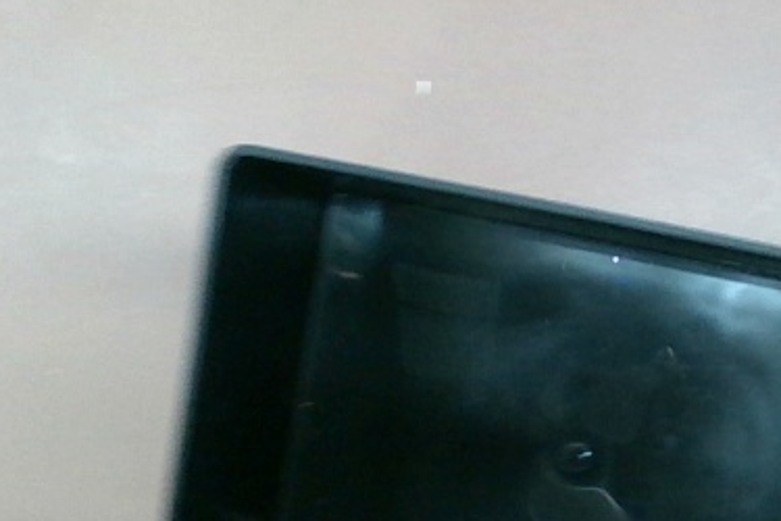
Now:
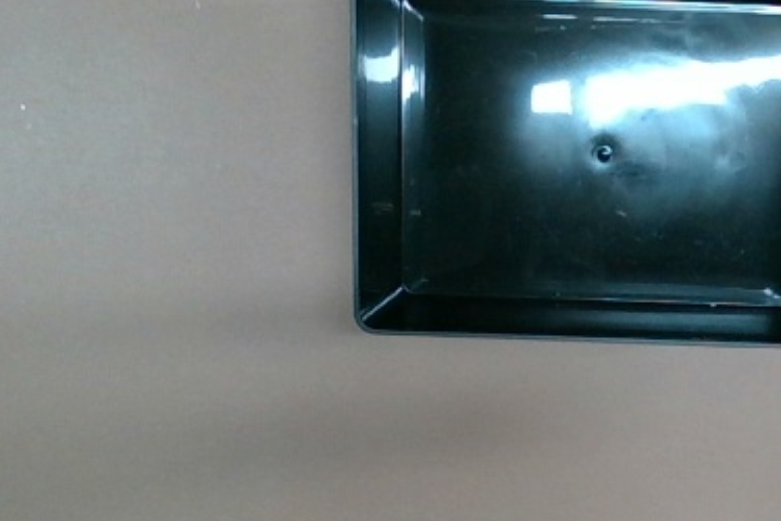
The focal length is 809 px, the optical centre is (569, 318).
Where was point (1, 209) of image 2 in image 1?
out of view
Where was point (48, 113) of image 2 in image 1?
out of view
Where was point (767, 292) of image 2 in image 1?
out of view
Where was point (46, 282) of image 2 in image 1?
out of view
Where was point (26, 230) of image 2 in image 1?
out of view
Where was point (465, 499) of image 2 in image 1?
out of view
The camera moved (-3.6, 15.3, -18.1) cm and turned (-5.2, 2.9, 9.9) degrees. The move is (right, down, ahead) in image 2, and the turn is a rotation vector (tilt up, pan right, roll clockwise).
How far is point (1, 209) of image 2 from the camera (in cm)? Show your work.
Same point in image 1: out of view, so can't triangulate
Depth: about 61.2 cm
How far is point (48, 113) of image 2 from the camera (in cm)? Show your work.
Same point in image 1: out of view, so can't triangulate
Depth: about 60.0 cm
